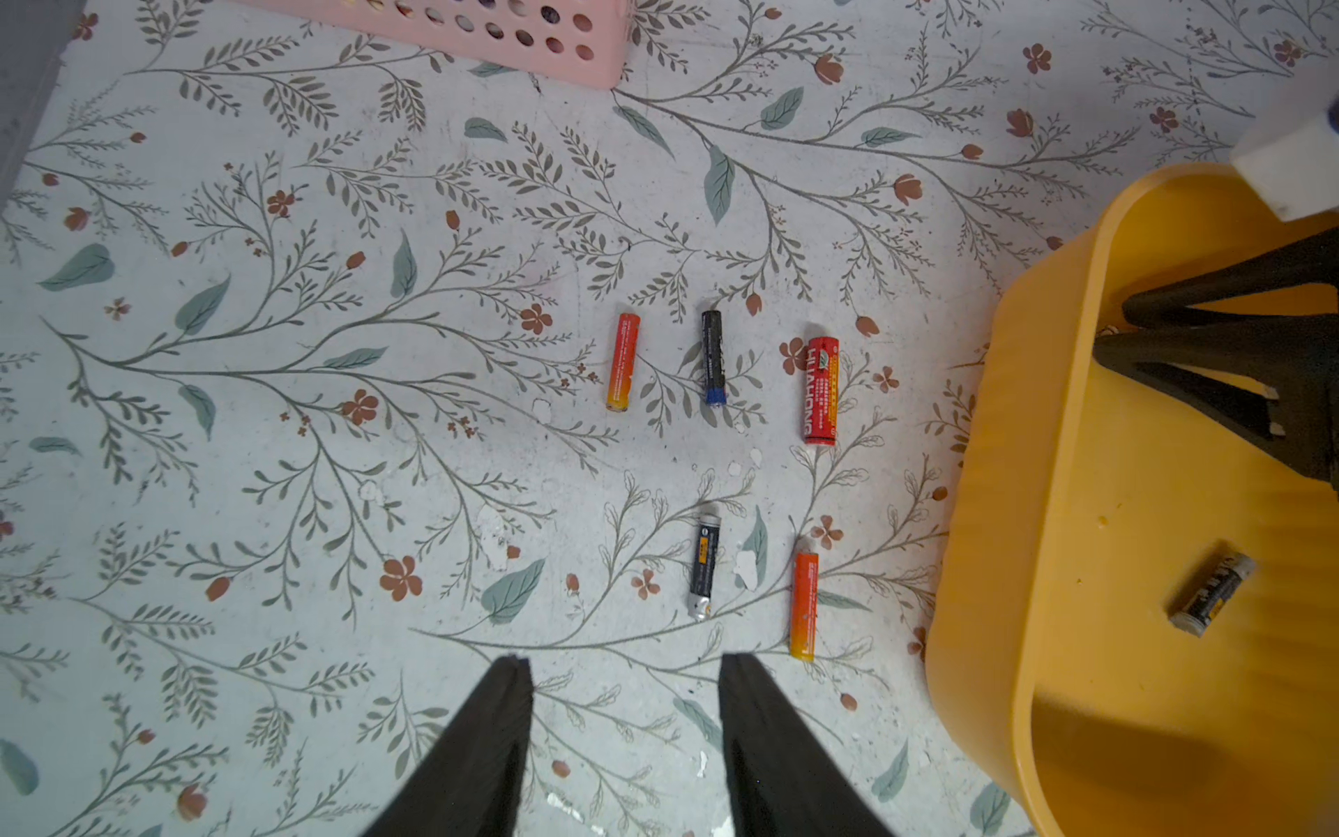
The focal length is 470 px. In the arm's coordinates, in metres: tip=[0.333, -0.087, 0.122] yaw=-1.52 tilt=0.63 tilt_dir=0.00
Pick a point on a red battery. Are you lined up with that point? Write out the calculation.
Red battery: pixel (821, 388)
Spot straight below the gripper: (629, 578)
Offset right in the picture: about 0.089 m
Offset up in the picture: about 0.080 m
Picture right, in the arm's axes = (cos(yaw), sin(yaw)) = (cos(-1.52), sin(-1.52)) = (0.051, -0.999)
Picture up, in the arm's axes = (-sin(yaw), cos(yaw)) = (0.999, 0.051)
Move = offset right * picture right + offset up * picture up = 0.089 * (0.051, -0.999) + 0.080 * (0.999, 0.051) = (0.084, -0.085) m
Target = tip + move = (0.333, -0.087) + (0.084, -0.085) = (0.417, -0.172) m
Length of the move = sqrt(0.084^2 + (-0.085)^2) = 0.120 m
Lined up (within 0.02 m)? 0.120 >= 0.02, so no
